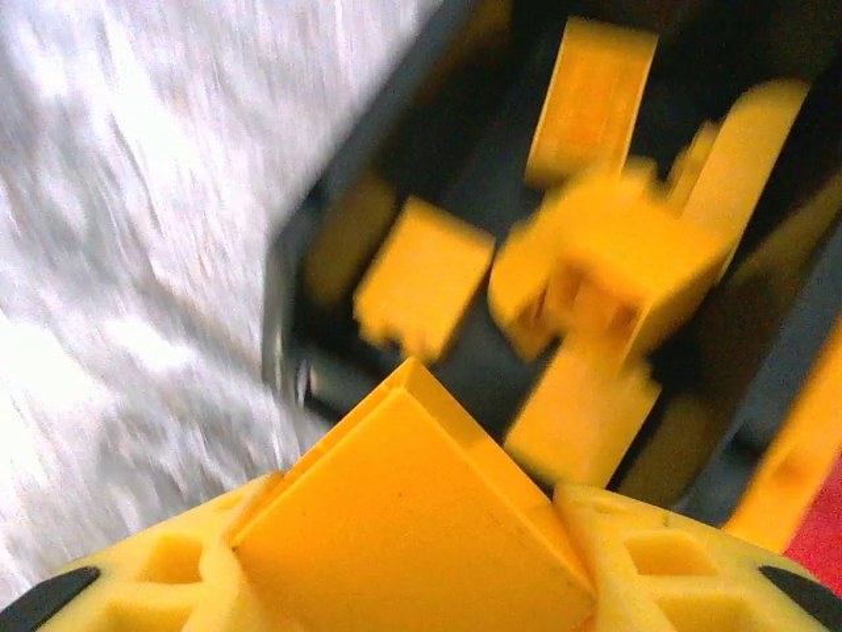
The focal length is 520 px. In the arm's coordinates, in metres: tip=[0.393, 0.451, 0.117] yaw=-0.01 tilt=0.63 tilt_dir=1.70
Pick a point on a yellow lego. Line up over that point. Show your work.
Yellow lego: at (395, 481)
Where the gripper would land: (428, 511)
Error right in the image ~ 0.000 m
Error up in the image ~ 0.009 m
Image right, in the arm's axes = (cos(yaw), sin(yaw)) = (cos(-0.01), sin(-0.01)) = (1.000, -0.010)
Image up, in the arm's axes = (-sin(yaw), cos(yaw)) = (0.010, 1.000)
Move = error right * image right + error up * image up = 0.000 * (1.000, -0.010) + 0.009 * (0.010, 1.000) = (0.000, 0.009) m
New position = tip + move = (0.393, 0.451) + (0.000, 0.009) = (0.393, 0.460) m
Length of the move = sqrt(0.000**2 + 0.009**2) = 0.009 m
Lined up before moving (within 0.02 m)? 0.009 < 0.02, so yes
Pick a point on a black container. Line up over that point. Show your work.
Black container: at (295, 356)
Where the gripper would land: (428, 511)
Error right in the image ~ -0.043 m
Error up in the image ~ 0.036 m
Image right, in the arm's axes = (cos(yaw), sin(yaw)) = (cos(-0.01), sin(-0.01)) = (1.000, -0.010)
Image up, in the arm's axes = (-sin(yaw), cos(yaw)) = (0.010, 1.000)
Move = error right * image right + error up * image up = -0.043 * (1.000, -0.010) + 0.036 * (0.010, 1.000) = (-0.043, 0.036) m
New position = tip + move = (0.393, 0.451) + (-0.043, 0.036) = (0.350, 0.487) m
Length of the move = sqrt((-0.043)**2 + 0.036**2) = 0.056 m
Lined up before moving (within 0.02 m)? 0.056 >= 0.02, so no
